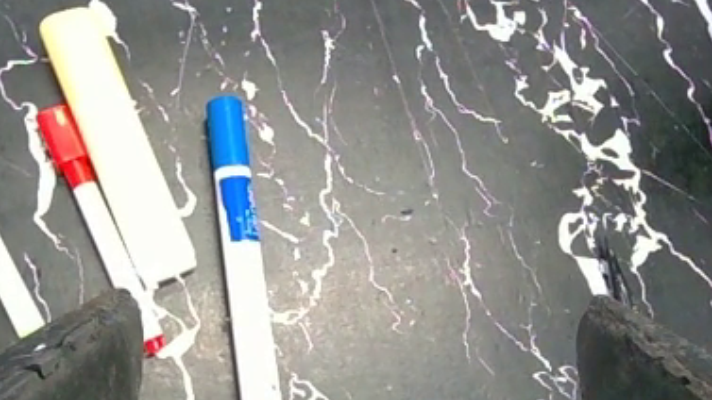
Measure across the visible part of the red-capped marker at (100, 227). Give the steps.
Actual span ≈ 10.5 cm
Opposite edges: (48, 107), (156, 353)
Apparent span = √((156 - 48)² + (353 - 107)²) = 269 px
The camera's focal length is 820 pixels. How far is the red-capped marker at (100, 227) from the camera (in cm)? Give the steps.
Distance from the camera = focal length · actual span / apparent span = 820 · 10.5 / 269 = 32.0 cm
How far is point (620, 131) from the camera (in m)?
0.408
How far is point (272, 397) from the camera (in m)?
0.310
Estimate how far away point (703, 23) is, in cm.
44.5
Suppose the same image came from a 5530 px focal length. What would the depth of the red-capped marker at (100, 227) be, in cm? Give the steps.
Distance from the camera = focal length · actual span / apparent span = 5530 · 10.5 / 269 = 215.9 cm
